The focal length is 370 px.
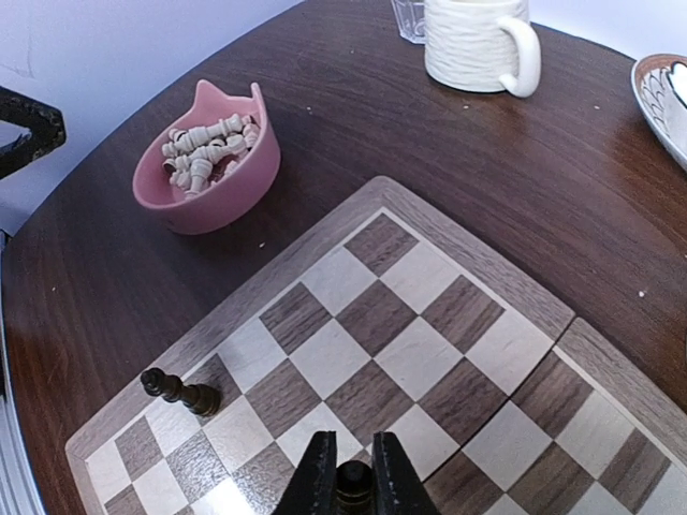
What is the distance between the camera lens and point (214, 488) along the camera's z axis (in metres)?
0.145

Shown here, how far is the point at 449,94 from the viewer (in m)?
0.295

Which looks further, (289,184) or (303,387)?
(289,184)

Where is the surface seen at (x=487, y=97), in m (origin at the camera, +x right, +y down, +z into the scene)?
(0.122, -0.138, 0.284)

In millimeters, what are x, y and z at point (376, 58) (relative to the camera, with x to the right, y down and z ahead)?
(29, -211, 353)

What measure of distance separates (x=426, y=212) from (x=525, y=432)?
0.418 feet

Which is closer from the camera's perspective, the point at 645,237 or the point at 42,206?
the point at 645,237

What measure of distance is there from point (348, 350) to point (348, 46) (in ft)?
1.177

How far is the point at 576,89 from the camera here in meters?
0.270

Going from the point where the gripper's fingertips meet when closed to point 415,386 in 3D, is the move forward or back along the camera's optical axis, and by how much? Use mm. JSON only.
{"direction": "forward", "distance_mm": 63}

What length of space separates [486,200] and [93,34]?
0.543 meters

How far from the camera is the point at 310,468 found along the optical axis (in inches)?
2.84

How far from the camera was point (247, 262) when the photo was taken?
24.5cm

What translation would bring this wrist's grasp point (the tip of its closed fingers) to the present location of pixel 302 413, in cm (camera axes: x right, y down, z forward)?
(-2.4, 2.0, 6.7)

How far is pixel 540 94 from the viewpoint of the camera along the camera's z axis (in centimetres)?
27.4

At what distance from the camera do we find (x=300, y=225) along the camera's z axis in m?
0.251

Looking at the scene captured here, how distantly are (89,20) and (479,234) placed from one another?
1.829 feet

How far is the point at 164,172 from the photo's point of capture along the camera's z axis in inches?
11.75

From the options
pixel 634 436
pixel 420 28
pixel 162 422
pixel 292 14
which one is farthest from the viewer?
pixel 292 14

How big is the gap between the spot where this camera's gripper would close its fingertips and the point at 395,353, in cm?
7.6

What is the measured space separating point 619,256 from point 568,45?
0.281 m

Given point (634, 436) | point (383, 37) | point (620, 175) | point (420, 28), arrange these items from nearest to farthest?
point (634, 436)
point (620, 175)
point (420, 28)
point (383, 37)

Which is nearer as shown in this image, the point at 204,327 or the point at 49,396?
the point at 204,327

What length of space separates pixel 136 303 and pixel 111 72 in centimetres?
38.8

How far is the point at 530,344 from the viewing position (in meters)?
0.151

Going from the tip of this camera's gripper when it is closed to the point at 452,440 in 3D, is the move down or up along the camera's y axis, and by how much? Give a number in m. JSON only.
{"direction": "down", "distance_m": 0.025}

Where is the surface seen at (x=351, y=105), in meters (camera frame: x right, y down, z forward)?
(0.002, -0.135, 0.313)
